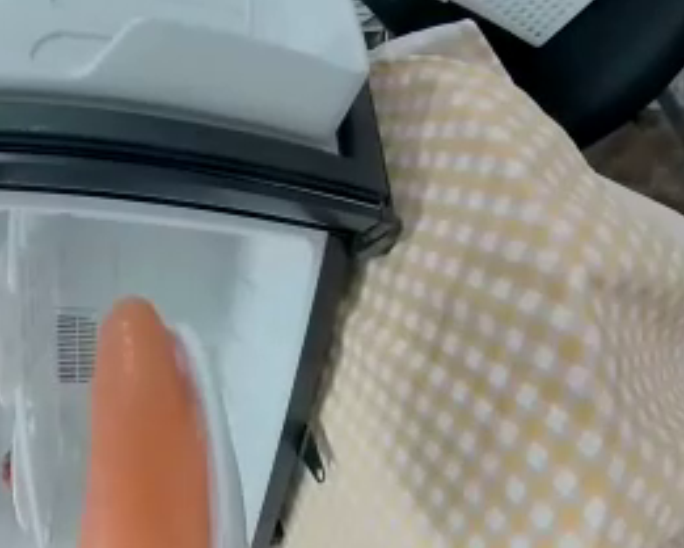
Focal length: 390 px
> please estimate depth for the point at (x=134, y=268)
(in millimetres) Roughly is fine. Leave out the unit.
392
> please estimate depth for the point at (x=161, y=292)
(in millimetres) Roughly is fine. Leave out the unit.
410
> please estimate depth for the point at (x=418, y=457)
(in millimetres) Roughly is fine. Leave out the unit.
227
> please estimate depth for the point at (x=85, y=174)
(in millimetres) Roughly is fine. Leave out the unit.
170
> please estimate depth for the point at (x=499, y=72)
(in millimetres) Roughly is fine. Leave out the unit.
320
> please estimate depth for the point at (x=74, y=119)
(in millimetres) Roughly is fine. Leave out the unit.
159
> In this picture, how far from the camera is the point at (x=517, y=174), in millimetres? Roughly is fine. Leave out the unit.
209
